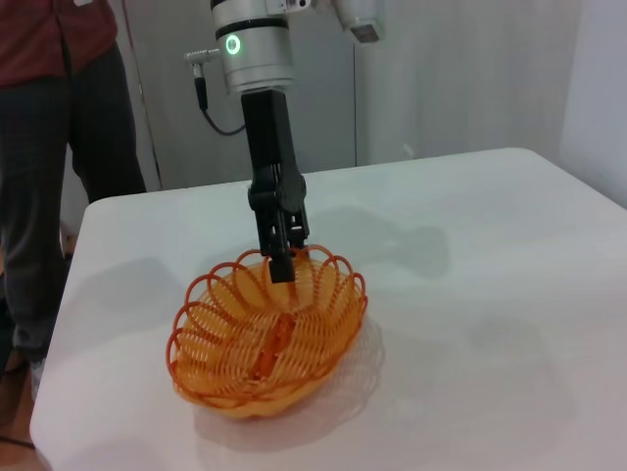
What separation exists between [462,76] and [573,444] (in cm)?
80.6

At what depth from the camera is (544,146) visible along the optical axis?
0.87 m

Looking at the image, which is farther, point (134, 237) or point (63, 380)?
point (134, 237)

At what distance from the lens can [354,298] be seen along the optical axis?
1.550 feet

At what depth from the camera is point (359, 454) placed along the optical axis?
1.287ft

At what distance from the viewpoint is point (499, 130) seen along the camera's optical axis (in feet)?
3.23

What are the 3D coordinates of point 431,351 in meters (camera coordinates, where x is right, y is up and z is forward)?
(0.090, -0.093, 0.480)

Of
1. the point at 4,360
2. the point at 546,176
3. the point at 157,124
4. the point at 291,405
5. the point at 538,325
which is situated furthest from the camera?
the point at 157,124

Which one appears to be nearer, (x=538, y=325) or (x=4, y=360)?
(x=538, y=325)

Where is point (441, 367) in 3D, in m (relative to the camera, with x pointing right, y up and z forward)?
(0.095, -0.102, 0.465)

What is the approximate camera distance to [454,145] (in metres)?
1.16

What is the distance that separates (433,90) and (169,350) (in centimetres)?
91.6

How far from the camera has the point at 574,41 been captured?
30.18 inches

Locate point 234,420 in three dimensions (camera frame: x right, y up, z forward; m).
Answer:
(-0.060, -0.129, 0.419)

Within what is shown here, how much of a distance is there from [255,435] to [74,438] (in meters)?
0.12

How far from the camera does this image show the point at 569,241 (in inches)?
24.81

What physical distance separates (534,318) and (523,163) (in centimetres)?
35.4

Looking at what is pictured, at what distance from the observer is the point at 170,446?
1.308ft

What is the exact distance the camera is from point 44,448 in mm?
399

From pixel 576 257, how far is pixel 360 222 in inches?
8.94

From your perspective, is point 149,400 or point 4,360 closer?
point 149,400

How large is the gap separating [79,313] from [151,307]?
0.06m

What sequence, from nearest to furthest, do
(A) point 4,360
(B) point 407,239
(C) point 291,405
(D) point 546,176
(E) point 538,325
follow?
(C) point 291,405, (E) point 538,325, (B) point 407,239, (D) point 546,176, (A) point 4,360
